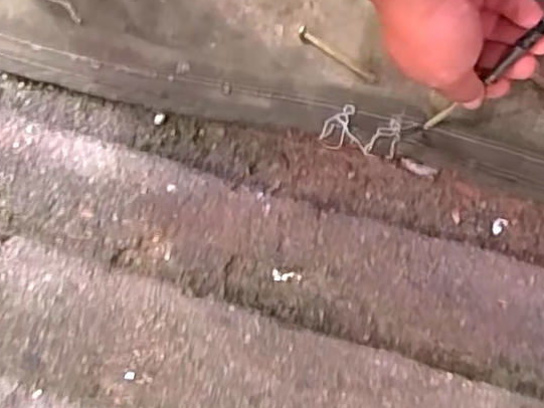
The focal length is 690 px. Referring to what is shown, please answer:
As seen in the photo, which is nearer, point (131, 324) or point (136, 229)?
point (131, 324)

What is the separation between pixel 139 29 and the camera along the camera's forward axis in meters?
0.552

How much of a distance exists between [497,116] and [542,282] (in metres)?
0.142

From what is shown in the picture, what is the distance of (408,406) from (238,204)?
17.0cm

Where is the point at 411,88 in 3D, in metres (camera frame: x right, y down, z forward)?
(0.111, -0.091, 0.544)

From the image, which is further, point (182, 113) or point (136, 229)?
point (182, 113)

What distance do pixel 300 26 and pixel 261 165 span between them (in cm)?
13.1

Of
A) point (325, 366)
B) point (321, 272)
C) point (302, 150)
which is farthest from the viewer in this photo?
point (302, 150)

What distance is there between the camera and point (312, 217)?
1.562 feet

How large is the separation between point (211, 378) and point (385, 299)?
0.402 ft

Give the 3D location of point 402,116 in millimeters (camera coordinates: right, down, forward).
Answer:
(97, -65, 510)

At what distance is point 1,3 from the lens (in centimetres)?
56.3

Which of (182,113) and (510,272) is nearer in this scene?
(510,272)

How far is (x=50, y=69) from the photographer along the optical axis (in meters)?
0.531

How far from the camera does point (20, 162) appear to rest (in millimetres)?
492

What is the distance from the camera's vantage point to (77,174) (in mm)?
489

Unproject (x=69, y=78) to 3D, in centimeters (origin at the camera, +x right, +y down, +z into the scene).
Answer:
(-15.6, -9.7, 53.0)

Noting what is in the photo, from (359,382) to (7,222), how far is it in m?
0.255

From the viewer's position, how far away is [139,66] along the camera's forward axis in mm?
530

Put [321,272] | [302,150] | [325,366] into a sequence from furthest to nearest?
[302,150], [321,272], [325,366]

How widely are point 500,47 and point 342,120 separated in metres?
0.123

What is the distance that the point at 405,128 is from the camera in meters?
0.505

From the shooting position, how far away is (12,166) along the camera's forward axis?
490 millimetres
